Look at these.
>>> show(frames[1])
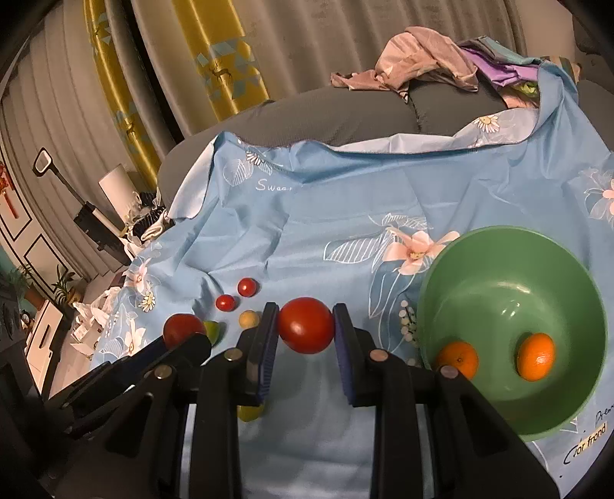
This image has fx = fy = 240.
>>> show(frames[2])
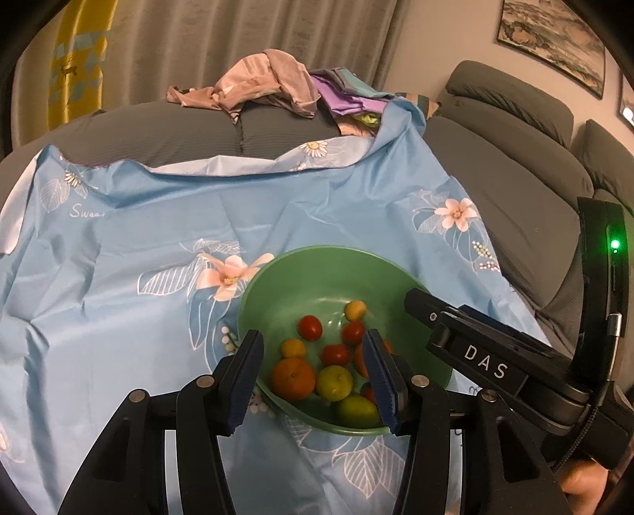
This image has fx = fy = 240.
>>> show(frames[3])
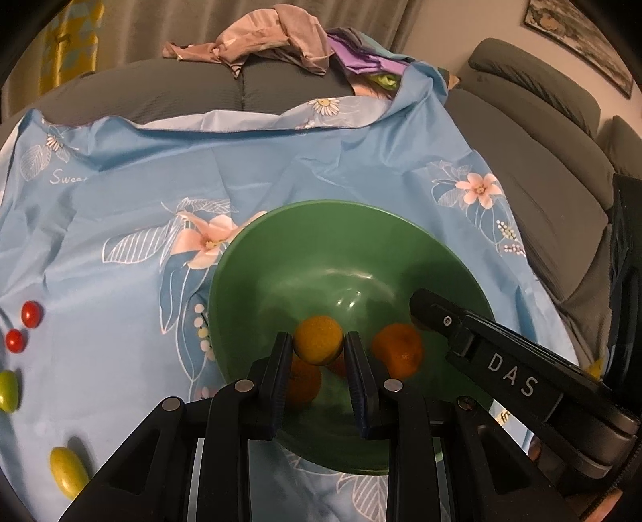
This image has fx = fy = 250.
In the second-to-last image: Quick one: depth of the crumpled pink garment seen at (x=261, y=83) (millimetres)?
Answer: 427
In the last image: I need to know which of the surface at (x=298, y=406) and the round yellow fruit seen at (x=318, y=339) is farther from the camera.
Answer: surface at (x=298, y=406)
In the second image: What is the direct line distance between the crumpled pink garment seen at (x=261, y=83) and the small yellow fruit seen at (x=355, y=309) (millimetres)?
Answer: 525
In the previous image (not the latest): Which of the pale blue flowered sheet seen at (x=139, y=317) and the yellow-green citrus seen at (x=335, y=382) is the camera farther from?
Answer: pale blue flowered sheet
